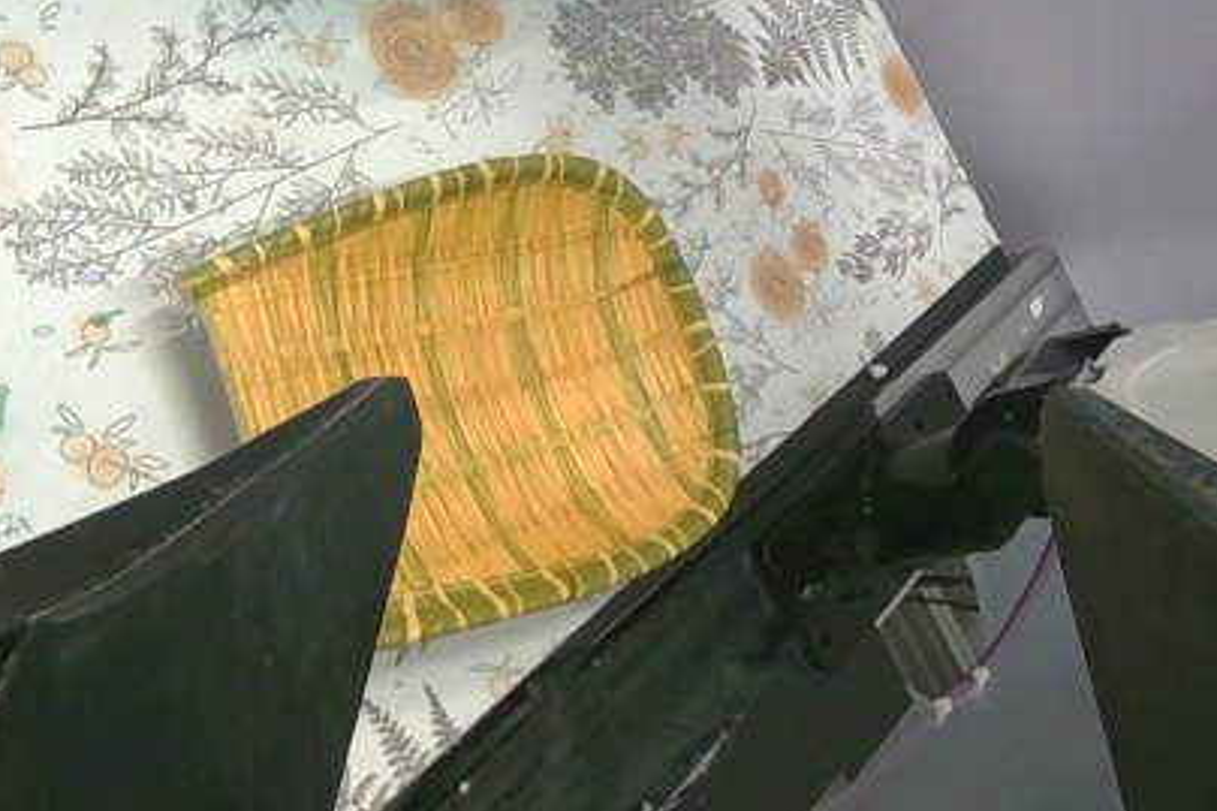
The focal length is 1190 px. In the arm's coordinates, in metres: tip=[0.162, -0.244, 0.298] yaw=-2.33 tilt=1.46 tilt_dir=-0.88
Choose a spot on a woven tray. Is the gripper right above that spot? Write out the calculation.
Woven tray: pixel (522, 284)
Spot straight below the gripper: (1, 690)
Error right in the image ≈ 0.139 m
Error up in the image ≈ 0.175 m
Image right, in the arm's axes = (cos(yaw), sin(yaw)) = (cos(-2.33), sin(-2.33)) = (-0.688, -0.725)
Image up, in the arm's axes = (-sin(yaw), cos(yaw)) = (0.725, -0.688)
Move = error right × image right + error up × image up = 0.139 × (-0.688, -0.725) + 0.175 × (0.725, -0.688) = (0.031, -0.221) m
Goal = tip + move = (0.162, -0.244) + (0.031, -0.221) = (0.193, -0.465) m
Distance to move = √(0.031² + (-0.221)²) = 0.223 m
Lined up (within 0.02 m)? 0.223 ≥ 0.02, so no
